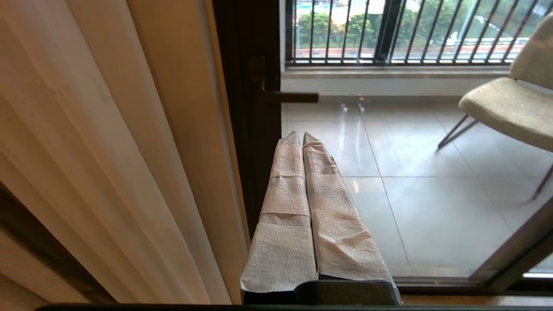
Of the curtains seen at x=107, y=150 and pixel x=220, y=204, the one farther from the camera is pixel x=220, y=204.
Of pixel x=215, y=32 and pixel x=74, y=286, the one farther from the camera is pixel x=74, y=286.
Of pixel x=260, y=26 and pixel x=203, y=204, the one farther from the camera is pixel x=203, y=204.
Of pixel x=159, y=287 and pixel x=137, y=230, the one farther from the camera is pixel x=159, y=287.
